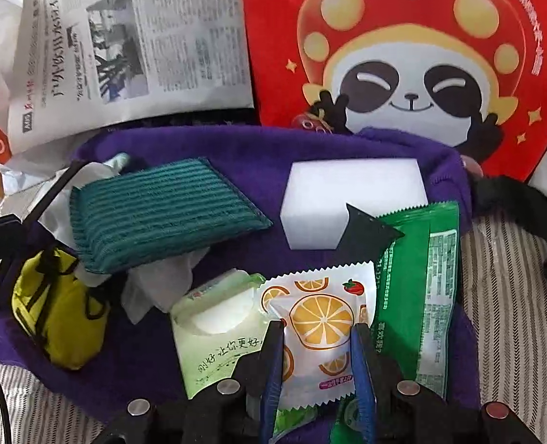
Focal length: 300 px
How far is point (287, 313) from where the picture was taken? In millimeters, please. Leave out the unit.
120
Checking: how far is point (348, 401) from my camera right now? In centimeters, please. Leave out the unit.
11.4
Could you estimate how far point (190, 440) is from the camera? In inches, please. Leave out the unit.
2.1
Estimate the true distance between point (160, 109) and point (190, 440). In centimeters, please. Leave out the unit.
24.9
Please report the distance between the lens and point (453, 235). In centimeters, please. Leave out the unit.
11.6
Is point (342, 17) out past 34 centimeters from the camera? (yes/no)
no
